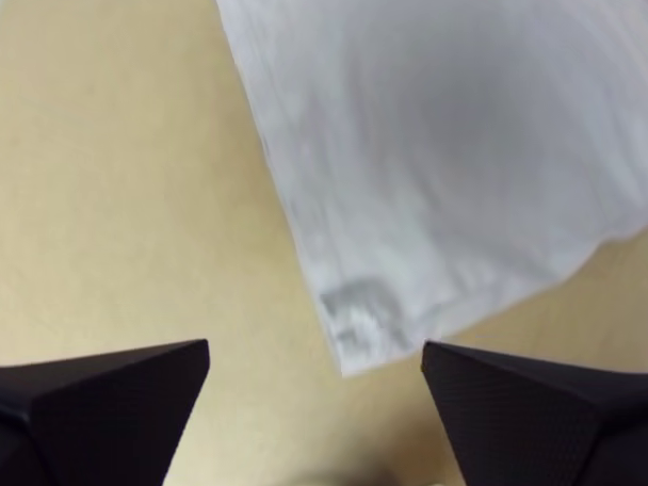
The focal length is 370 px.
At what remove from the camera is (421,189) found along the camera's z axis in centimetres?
22.9

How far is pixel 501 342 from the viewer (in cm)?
21.9

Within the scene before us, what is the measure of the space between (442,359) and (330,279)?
0.420 feet

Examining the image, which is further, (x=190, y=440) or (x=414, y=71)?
(x=414, y=71)

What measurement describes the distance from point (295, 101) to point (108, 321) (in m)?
0.192

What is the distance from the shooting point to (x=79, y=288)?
0.693ft

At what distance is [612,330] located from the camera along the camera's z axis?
224 mm

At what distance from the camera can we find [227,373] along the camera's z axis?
0.687 feet

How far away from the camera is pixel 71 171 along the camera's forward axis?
222 mm

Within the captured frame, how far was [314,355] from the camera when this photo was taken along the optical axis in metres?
0.213

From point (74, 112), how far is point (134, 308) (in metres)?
0.165

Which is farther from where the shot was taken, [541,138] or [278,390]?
[541,138]

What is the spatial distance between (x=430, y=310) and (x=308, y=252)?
83mm

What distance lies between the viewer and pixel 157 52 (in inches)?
9.31

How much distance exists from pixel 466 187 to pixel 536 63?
148 mm

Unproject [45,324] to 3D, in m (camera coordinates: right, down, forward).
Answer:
(-0.202, 0.058, 0.206)

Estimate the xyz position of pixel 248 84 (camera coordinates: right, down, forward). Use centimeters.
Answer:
(-5.1, -11.0, 23.4)

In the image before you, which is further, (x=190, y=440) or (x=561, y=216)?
(x=561, y=216)

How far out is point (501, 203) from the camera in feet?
0.755

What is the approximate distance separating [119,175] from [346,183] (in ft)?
0.506

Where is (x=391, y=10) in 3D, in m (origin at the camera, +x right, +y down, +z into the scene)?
(0.054, -0.185, 0.247)
